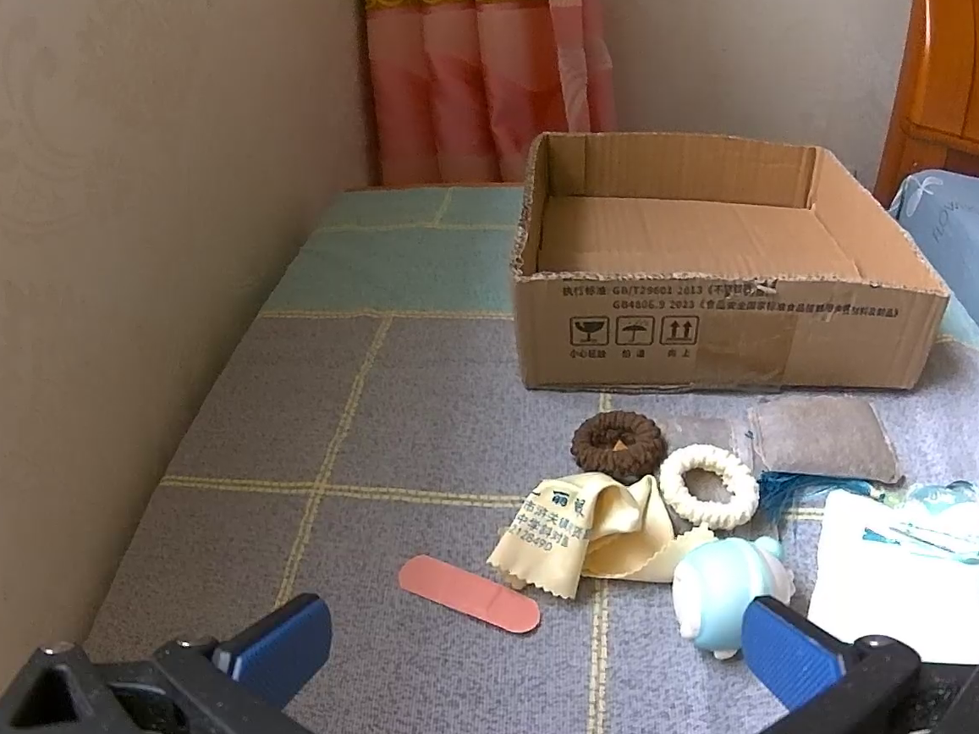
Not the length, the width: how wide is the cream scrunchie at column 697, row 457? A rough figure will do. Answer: 49 millimetres
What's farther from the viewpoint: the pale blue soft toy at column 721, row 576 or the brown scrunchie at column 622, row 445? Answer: Probably the brown scrunchie.
